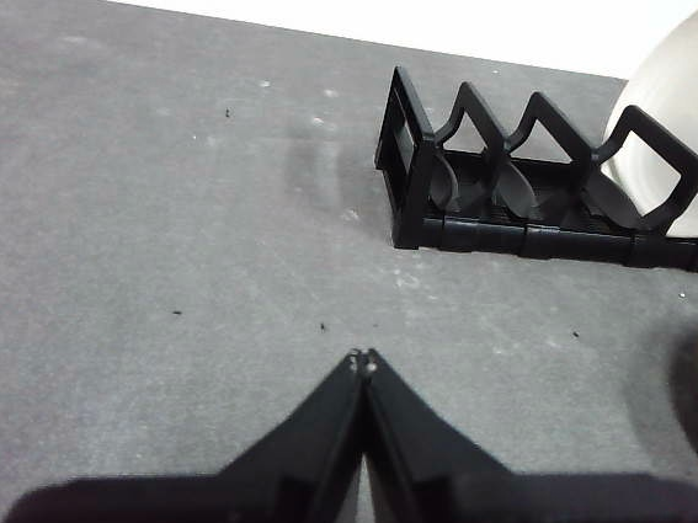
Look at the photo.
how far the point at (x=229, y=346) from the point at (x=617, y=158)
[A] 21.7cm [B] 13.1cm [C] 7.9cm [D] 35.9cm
[D] 35.9cm
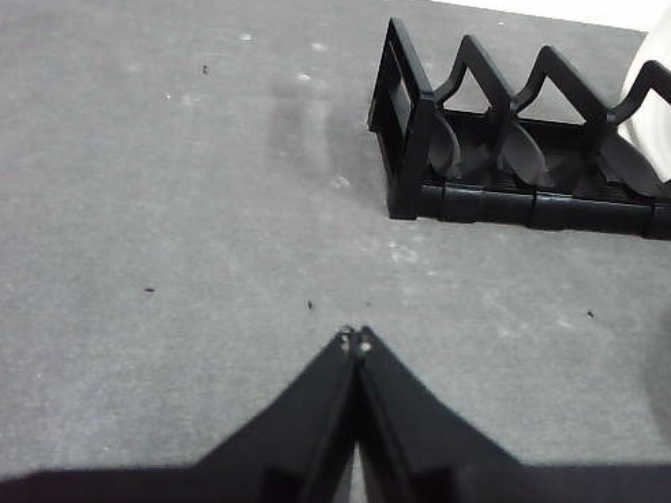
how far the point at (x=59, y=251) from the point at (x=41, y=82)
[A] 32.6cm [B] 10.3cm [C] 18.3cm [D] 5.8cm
[C] 18.3cm
